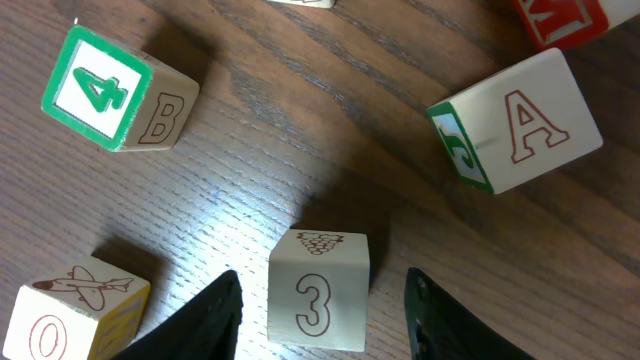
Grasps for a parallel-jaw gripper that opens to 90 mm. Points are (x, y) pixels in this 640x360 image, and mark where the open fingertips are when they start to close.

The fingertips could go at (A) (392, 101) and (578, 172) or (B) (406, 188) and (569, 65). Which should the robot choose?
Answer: A

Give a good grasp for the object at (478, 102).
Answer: [[442, 53], [531, 201]]

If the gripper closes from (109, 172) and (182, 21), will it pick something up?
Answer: Yes

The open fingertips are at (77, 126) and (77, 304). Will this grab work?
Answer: No

